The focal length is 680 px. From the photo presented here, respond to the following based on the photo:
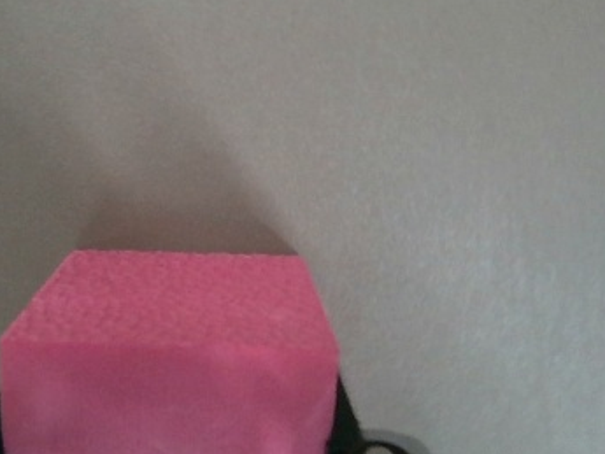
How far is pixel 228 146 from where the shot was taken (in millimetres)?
169

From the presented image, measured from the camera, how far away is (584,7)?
173mm

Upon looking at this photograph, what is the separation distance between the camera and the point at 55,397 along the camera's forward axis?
0.386 feet

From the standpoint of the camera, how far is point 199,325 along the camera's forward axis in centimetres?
12.7

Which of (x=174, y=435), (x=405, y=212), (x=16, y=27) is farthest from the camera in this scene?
(x=405, y=212)

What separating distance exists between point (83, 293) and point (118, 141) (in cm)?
4.4

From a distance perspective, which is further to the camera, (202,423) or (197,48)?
(197,48)

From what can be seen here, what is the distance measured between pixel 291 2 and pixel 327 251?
0.063 metres

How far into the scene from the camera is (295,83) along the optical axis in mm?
168

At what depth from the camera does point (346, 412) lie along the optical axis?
0.454 feet

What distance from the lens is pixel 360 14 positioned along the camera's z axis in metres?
0.166

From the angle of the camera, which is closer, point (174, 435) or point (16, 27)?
point (174, 435)

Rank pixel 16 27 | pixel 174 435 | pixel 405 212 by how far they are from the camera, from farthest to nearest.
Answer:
pixel 405 212
pixel 16 27
pixel 174 435

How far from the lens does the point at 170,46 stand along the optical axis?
161mm

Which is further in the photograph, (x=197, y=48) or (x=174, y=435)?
(x=197, y=48)

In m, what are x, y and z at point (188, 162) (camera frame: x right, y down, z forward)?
(-0.029, -0.016, 0.168)

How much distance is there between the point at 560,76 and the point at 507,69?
14 millimetres

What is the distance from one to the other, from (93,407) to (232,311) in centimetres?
3.2

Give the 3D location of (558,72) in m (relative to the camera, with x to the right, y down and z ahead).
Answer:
(0.064, -0.039, 0.176)

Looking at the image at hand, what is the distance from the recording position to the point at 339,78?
6.65 inches

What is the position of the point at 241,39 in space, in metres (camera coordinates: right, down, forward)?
(-0.015, -0.046, 0.163)

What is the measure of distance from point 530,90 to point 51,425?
0.135 meters

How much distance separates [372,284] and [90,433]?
3.38 inches
